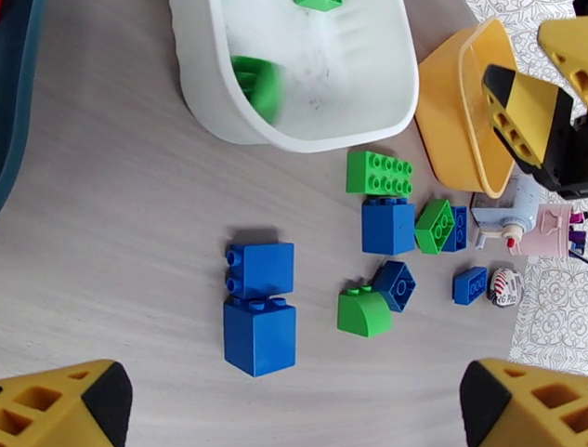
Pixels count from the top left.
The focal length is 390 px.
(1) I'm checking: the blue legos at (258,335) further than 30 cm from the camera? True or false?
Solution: false
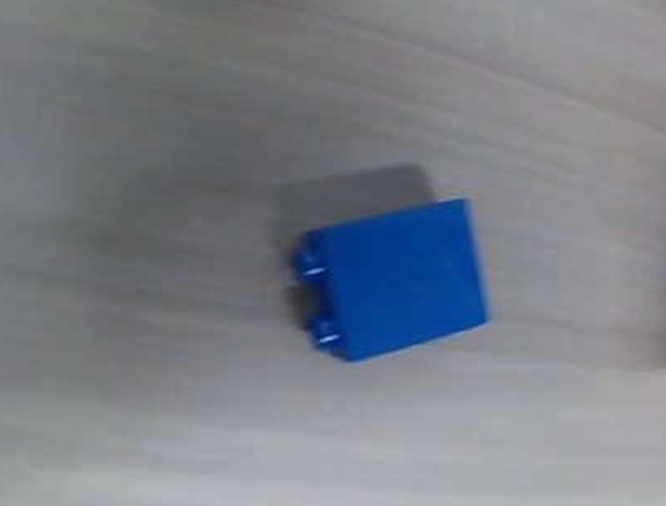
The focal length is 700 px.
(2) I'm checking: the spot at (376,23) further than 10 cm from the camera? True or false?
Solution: true
